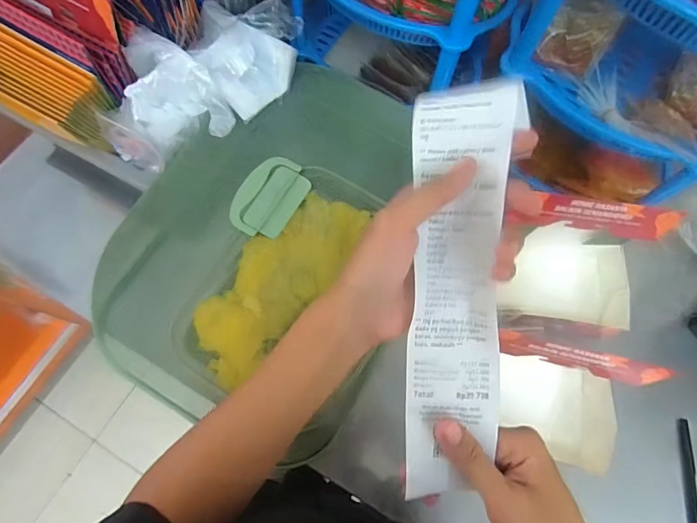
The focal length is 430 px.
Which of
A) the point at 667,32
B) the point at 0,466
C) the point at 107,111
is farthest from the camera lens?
the point at 0,466

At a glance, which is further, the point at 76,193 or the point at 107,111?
the point at 76,193

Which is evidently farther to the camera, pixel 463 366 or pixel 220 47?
pixel 220 47

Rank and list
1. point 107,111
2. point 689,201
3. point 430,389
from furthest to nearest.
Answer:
point 689,201 > point 107,111 > point 430,389

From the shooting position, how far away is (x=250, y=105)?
0.478 metres

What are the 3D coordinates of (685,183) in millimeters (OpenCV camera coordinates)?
(369, -85, 471)

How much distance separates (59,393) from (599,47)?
1483 millimetres

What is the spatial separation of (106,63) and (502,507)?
0.548m

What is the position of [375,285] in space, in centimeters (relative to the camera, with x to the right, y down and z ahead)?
(1.5, 1.3, 24.3)

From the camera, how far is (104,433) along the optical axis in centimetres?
125.0

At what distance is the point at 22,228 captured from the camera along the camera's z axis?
58.3 cm

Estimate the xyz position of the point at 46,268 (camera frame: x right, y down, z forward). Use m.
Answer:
(-0.428, 0.010, 0.608)

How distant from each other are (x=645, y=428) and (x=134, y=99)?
734 mm

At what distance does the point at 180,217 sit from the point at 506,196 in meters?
0.466

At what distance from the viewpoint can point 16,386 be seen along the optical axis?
3.529 ft

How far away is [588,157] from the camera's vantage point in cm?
58.4

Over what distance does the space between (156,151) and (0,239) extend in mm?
299

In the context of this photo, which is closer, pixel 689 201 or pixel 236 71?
pixel 236 71

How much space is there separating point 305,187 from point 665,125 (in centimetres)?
40.1

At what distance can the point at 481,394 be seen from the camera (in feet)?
0.860

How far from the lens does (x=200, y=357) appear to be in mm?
509

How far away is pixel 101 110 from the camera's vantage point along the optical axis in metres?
0.479

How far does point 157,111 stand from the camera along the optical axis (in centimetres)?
50.3
